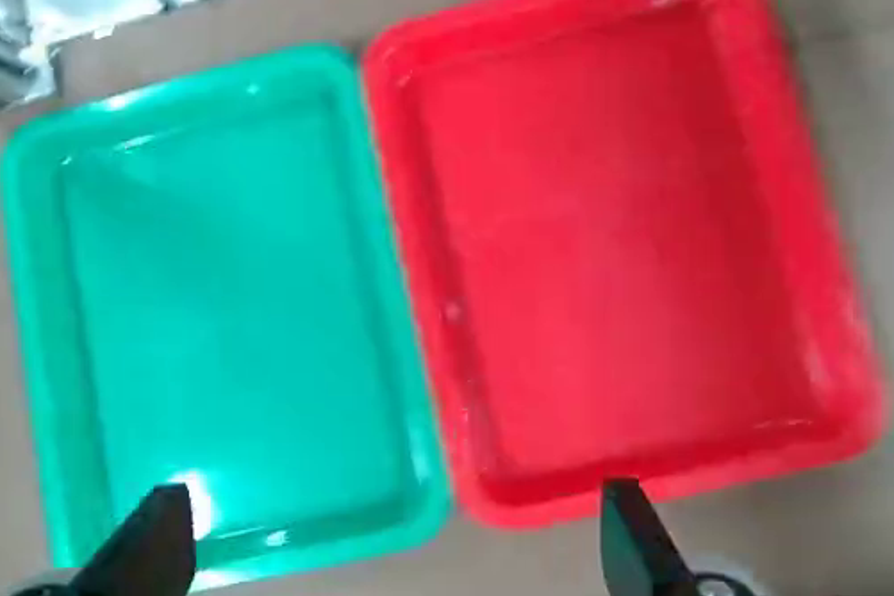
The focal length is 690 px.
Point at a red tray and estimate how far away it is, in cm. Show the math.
Location: (636, 300)
Edge pixels: (411, 288), (821, 191)
Apparent size = √((821 − 411)² + (288 − 191)²) = 421 px
Real size ≈ 26.0 cm
Distance = focal length × real size / apparent size = 690 × 26.0 / 421 = 42.6 cm
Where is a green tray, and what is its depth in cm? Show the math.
Location: (215, 318)
Edge pixels: (154, 87), (263, 574)
Apparent size = √((263 − 154)² + (574 − 87)²) = 499 px
Real size ≈ 32.8 cm
Distance = focal length × real size / apparent size = 690 × 32.8 / 499 = 45.4 cm
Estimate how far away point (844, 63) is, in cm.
46.1
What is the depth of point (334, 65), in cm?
46.3
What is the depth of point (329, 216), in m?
0.48
